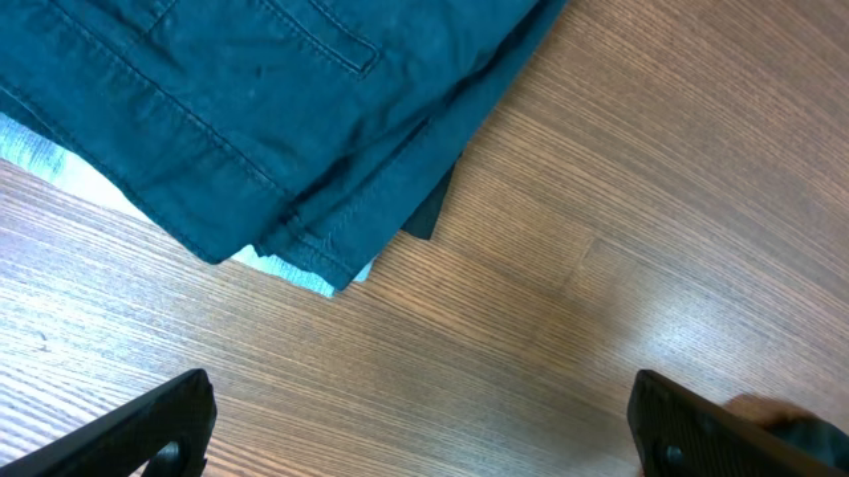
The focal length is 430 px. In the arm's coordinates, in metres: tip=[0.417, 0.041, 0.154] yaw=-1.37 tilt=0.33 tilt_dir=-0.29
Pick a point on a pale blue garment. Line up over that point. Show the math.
Pale blue garment: at (48, 160)
Going straight down, the gripper lands at: (378, 251)
Error right in the image ≈ -0.157 m
Error up in the image ≈ 0.050 m
Image right, in the arm's axes = (cos(yaw), sin(yaw)) = (cos(-1.37), sin(-1.37)) = (0.199, -0.980)
Image up, in the arm's axes = (-sin(yaw), cos(yaw)) = (0.980, 0.199)
Move = error right × image right + error up × image up = -0.157 × (0.199, -0.980) + 0.050 × (0.980, 0.199) = (0.018, 0.164) m
New position = tip + move = (0.417, 0.041) + (0.018, 0.164) = (0.435, 0.205) m
Distance to move = √(0.018² + 0.164²) = 0.165 m
Lined up already (within 0.02 m)? 0.165 ≥ 0.02, so no
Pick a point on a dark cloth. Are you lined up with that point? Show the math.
Dark cloth: at (275, 117)
Going straight down, the gripper lands at: (378, 251)
Error right in the image ≈ -0.043 m
Error up in the image ≈ 0.067 m
Image right, in the arm's axes = (cos(yaw), sin(yaw)) = (cos(-1.37), sin(-1.37)) = (0.199, -0.980)
Image up, in the arm's axes = (-sin(yaw), cos(yaw)) = (0.980, 0.199)
Move = error right × image right + error up × image up = -0.043 × (0.199, -0.980) + 0.067 × (0.980, 0.199) = (0.057, 0.055) m
New position = tip + move = (0.417, 0.041) + (0.057, 0.055) = (0.474, 0.096) m
Distance to move = √(0.057² + 0.055²) = 0.079 m
Lined up (within 0.02 m)? 0.079 ≥ 0.02, so no
